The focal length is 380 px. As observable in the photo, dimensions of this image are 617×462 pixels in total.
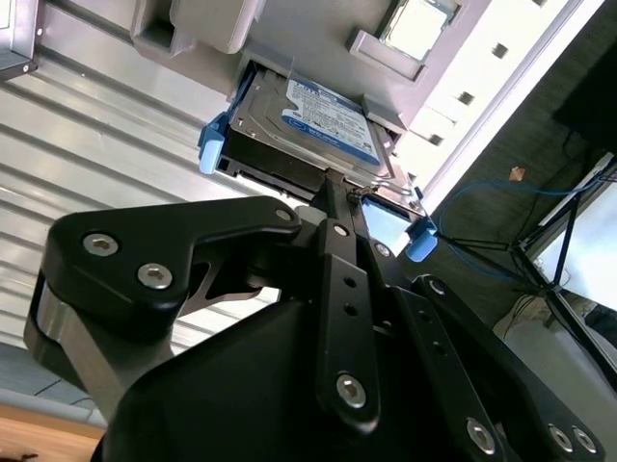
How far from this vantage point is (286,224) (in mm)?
108

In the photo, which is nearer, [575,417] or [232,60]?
[575,417]

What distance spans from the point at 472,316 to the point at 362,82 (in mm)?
226

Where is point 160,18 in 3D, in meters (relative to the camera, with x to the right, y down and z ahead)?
(-0.098, -0.141, 0.253)

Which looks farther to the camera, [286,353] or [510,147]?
[510,147]

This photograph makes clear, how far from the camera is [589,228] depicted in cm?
115.6

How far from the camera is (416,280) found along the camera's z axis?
0.118 meters

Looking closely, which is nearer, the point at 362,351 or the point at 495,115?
the point at 362,351

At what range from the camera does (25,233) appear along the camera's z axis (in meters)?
0.377

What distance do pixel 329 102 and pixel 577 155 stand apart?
1.242 metres

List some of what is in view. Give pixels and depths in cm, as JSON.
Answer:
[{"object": "disk", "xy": [318, 121], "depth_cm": 21.5}]

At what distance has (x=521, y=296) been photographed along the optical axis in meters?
1.508

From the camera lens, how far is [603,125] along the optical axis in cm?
94.4

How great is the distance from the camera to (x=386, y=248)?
0.128 metres

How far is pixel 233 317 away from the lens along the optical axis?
44.1cm

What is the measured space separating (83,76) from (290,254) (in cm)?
28.2

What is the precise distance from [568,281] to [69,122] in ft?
4.752

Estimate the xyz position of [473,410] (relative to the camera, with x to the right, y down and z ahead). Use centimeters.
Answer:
(3.1, 3.4, 7.0)
